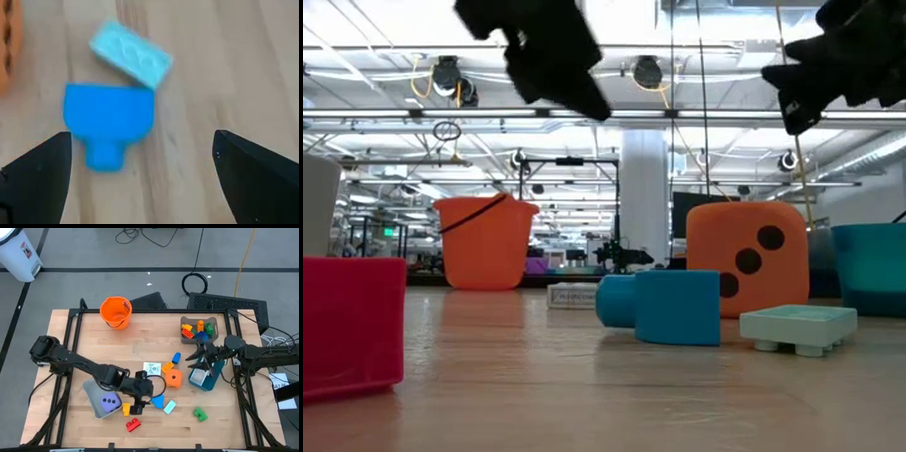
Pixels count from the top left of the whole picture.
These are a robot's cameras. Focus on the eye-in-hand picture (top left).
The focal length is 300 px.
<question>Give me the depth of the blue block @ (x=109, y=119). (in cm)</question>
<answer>approximately 20.8 cm</answer>
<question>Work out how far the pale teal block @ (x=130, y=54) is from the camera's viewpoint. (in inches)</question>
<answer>approximately 9.7 in</answer>
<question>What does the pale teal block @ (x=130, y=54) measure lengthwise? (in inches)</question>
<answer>approximately 2.6 in</answer>
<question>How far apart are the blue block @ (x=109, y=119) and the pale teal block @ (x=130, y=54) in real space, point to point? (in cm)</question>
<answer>approximately 6.4 cm</answer>
